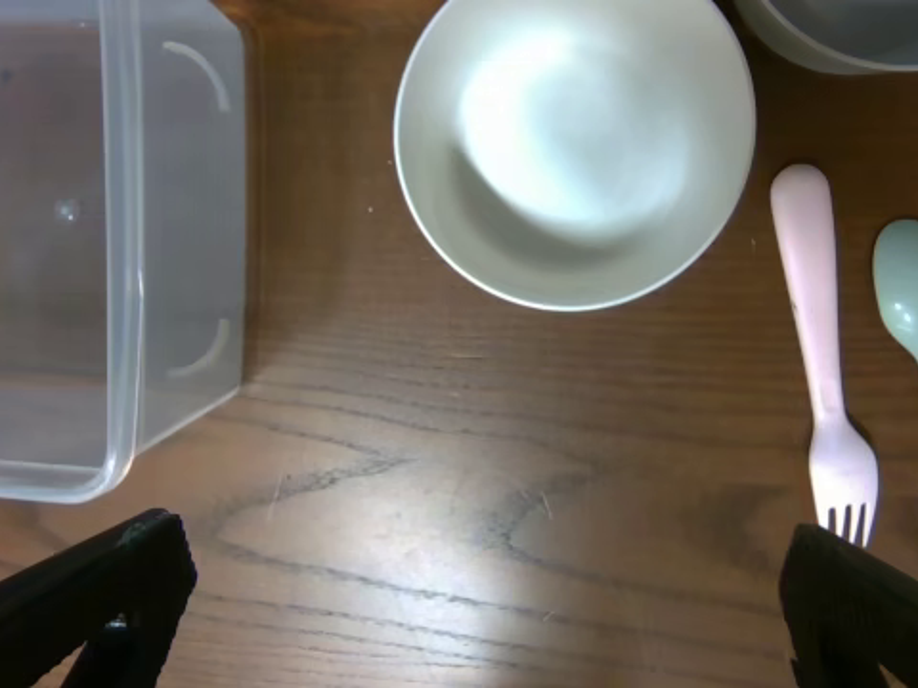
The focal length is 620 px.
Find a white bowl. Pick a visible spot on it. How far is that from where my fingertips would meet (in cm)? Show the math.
Where the fingertips would meet: pixel (475, 569), depth ≈ 9.5 cm
White bowl: pixel (572, 127), depth ≈ 24.7 cm
Ahead = object depth − fingertip depth = 24.7 − 9.5 = 15.2 cm
Right of the fingertips ≈ 3.9 cm
Down from the fingertips ≈ -12.1 cm
Straight-line distance = √(ahead² + right² + down²) = √(15.2² + 3.9² + (-12.1)²) = 19.8 cm
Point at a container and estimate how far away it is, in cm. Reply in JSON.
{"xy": [58, 104], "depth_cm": 27.1}
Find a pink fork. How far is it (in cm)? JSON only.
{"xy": [840, 451], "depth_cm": 24.9}
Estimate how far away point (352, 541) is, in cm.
28.4
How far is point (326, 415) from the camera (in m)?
0.278
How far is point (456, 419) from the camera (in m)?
0.271
